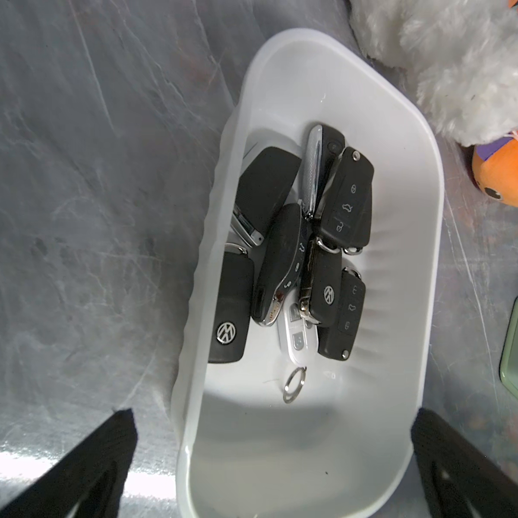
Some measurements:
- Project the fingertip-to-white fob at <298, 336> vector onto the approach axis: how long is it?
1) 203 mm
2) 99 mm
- 2
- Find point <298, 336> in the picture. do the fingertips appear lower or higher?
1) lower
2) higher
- 1
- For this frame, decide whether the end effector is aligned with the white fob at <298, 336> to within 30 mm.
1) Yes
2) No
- 2
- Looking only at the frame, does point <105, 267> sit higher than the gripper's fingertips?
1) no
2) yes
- 2
